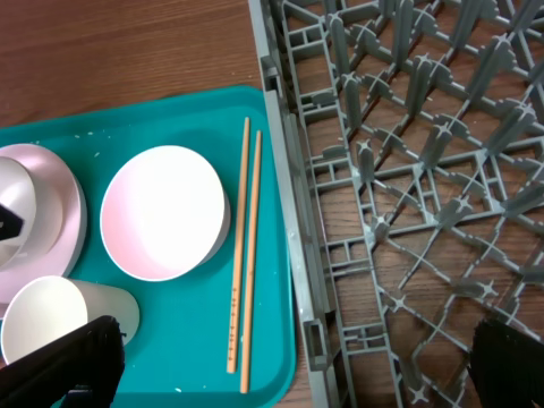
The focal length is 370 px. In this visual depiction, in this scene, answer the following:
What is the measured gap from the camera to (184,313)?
35.4 centimetres

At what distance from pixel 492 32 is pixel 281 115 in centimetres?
22.7

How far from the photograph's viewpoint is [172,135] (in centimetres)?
39.9

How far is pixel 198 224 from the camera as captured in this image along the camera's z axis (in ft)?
1.178

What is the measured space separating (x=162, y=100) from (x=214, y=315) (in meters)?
0.228

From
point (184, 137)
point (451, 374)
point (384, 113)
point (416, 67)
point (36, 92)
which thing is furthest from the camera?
point (36, 92)

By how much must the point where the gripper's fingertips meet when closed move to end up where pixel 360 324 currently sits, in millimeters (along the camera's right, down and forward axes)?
(67, 64, 201)

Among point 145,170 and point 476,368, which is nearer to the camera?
point 476,368

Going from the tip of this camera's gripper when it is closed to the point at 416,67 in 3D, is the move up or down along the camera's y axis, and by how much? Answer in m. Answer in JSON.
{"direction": "up", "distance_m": 0.131}

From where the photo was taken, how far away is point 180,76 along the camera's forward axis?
415mm

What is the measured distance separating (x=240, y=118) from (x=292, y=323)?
0.208 m

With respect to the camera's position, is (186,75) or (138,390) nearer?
(138,390)

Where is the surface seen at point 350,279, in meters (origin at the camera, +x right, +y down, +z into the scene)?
(0.068, 0.065, 0.315)

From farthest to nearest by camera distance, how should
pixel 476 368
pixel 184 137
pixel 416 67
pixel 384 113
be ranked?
pixel 184 137 → pixel 384 113 → pixel 416 67 → pixel 476 368

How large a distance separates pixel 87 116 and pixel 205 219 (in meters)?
0.190

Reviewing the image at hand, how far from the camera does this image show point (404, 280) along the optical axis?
301mm

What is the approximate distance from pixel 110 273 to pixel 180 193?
4.40 inches

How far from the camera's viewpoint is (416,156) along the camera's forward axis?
0.310m

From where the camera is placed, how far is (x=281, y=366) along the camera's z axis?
319mm

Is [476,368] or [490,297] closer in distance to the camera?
[476,368]

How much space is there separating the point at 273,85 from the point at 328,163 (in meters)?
0.090

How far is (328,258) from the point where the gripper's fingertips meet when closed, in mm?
224

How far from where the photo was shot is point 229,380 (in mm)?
330

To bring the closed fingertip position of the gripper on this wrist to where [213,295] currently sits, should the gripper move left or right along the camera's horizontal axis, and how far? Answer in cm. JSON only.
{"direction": "left", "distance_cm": 6.0}

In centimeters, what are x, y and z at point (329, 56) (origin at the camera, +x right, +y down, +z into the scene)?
(5.7, -14.6, 36.0)

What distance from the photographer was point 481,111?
317mm

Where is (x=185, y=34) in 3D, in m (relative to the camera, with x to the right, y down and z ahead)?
(-0.099, -0.194, 0.426)
